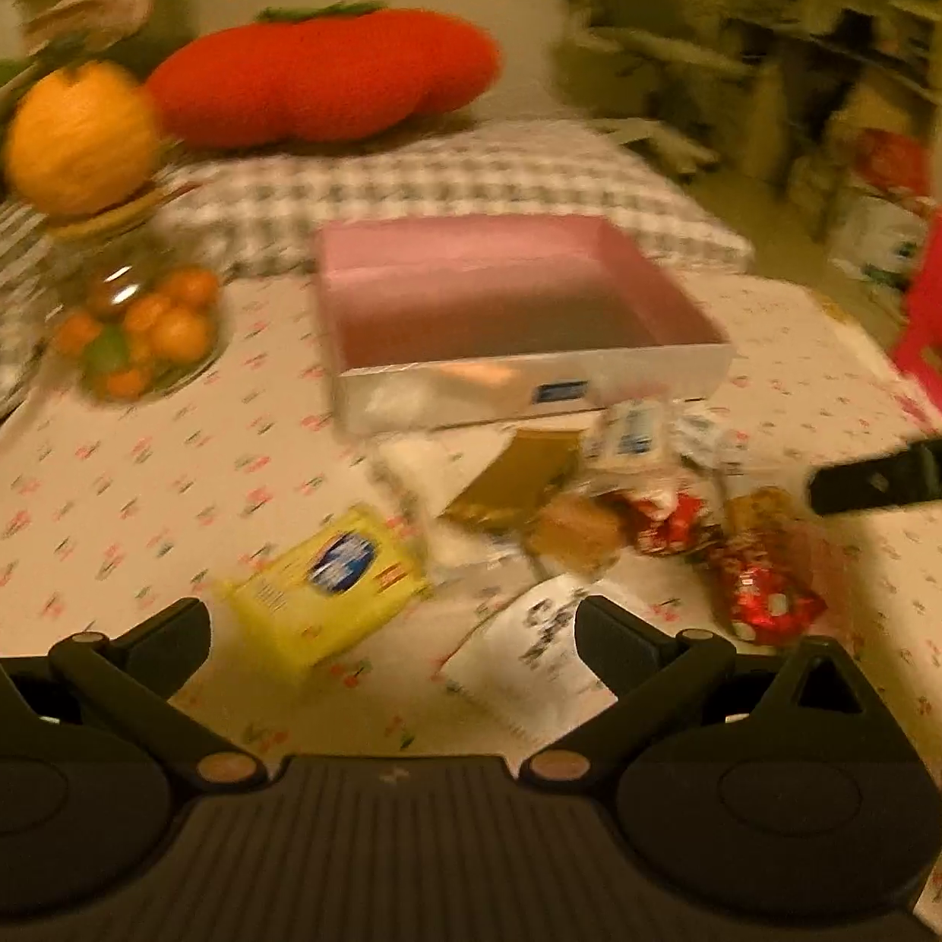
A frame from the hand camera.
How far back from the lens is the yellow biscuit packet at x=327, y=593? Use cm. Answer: about 23.6 centimeters
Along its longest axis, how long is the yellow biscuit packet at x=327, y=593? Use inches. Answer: about 3.1 inches
